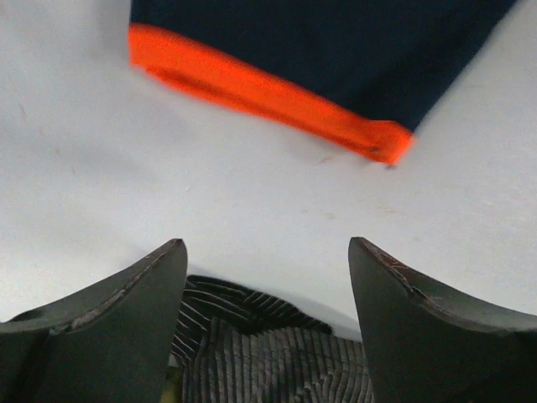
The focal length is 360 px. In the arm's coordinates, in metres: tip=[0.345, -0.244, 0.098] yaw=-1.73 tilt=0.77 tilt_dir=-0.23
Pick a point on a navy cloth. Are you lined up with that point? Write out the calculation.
Navy cloth: at (377, 54)
Where the gripper would land if it went straight down: (258, 215)
Offset right in the picture ~ 0.076 m
Offset up in the picture ~ 0.104 m
Picture right, in the arm's axes = (cos(yaw), sin(yaw)) = (cos(-1.73), sin(-1.73)) = (-0.159, -0.987)
Picture up, in the arm's axes = (-sin(yaw), cos(yaw)) = (0.987, -0.159)
Move = offset right * picture right + offset up * picture up = 0.076 * (-0.159, -0.987) + 0.104 * (0.987, -0.159) = (0.091, -0.092) m
Target = tip + move = (0.345, -0.244) + (0.091, -0.092) = (0.436, -0.336) m
Length of the move = sqrt(0.091**2 + (-0.092)**2) = 0.129 m
Lined up (within 0.02 m)? 0.129 >= 0.02, so no
